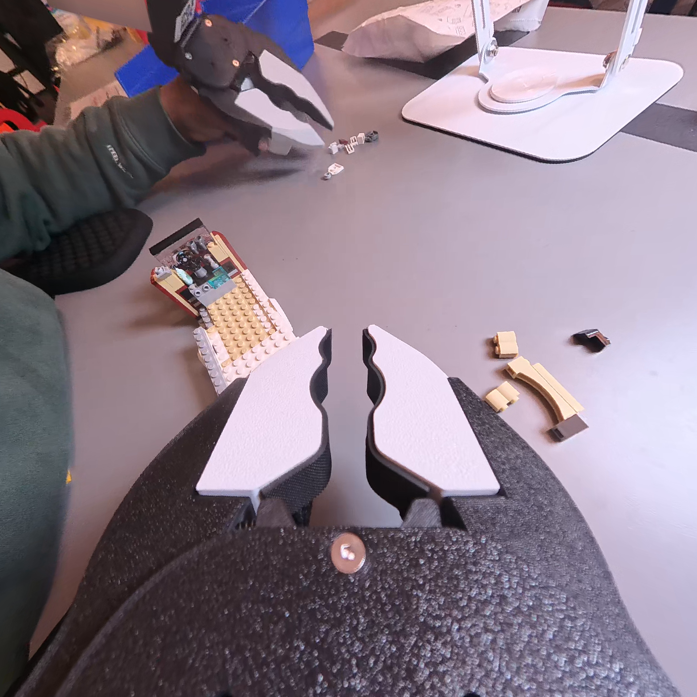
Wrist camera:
Farther one, the spot at pixel [321, 218] or the spot at pixel [442, 305]? -> Probably the spot at pixel [321, 218].
farther from camera: the spot at pixel [429, 367] than the spot at pixel [439, 203]? True or false? -> false
How far back from the lens is the spot at pixel [373, 419]? [centimeters] -> It's 8.0 centimetres away.
Compute the depth of the spot at pixel [598, 91] in camera coordinates. [centimeters] -> Somewhere near 28.1 centimetres.
How far does the spot at pixel [373, 419] sit from the spot at pixel [439, 203]? [centimeters] -> Around 25.4 centimetres, point to point.
Depth to the spot at pixel [212, 175], please. [centimeters] -> About 41.2 centimetres.
